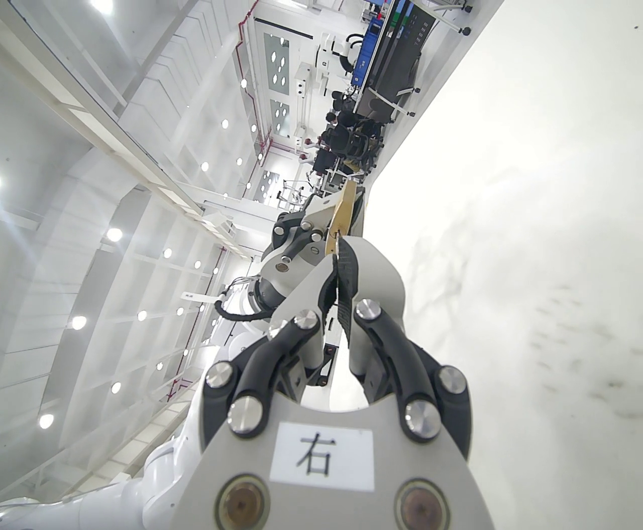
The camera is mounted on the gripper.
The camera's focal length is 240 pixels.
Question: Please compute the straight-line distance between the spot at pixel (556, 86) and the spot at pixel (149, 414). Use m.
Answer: 7.095

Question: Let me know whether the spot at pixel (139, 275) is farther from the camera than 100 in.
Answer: Yes

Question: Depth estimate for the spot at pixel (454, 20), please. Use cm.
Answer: 239.3

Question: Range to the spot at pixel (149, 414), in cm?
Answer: 476.3

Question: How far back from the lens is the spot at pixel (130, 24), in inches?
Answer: 105.9

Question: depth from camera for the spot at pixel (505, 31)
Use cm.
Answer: 24.4

